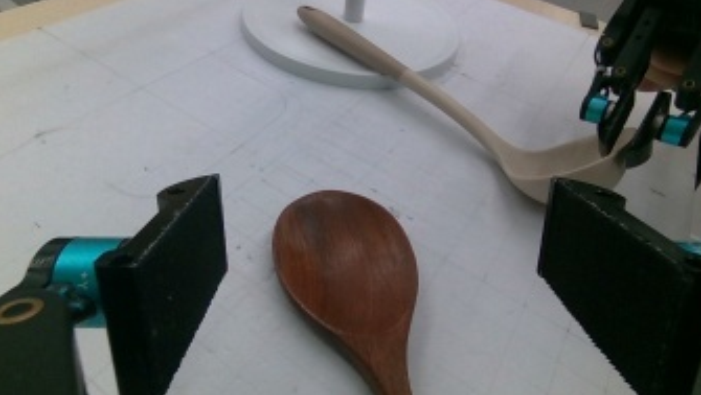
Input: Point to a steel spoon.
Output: This photo doesn't show any steel spoon.
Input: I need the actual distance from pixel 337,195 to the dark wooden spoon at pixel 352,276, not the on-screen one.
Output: About 0.051 meters.
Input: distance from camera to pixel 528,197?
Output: About 0.308 meters.
